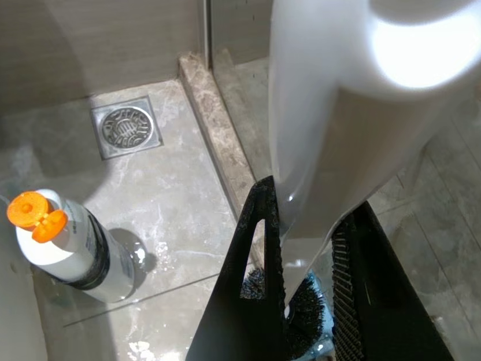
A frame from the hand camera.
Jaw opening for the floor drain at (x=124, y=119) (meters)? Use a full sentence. Side to side, the width of the floor drain at (x=124, y=119) is about 0.097 m.
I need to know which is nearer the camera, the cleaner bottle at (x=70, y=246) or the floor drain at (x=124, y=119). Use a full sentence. Looking at the cleaner bottle at (x=70, y=246) and the floor drain at (x=124, y=119), the camera sits closer to the cleaner bottle.
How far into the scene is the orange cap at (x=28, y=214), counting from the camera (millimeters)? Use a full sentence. The orange cap at (x=28, y=214) lies at roughly 298 mm from the camera.
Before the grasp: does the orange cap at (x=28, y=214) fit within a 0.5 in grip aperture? Nope
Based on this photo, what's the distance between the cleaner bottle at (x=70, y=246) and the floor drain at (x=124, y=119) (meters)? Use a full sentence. The distance separating the cleaner bottle at (x=70, y=246) and the floor drain at (x=124, y=119) is roughly 0.366 m.
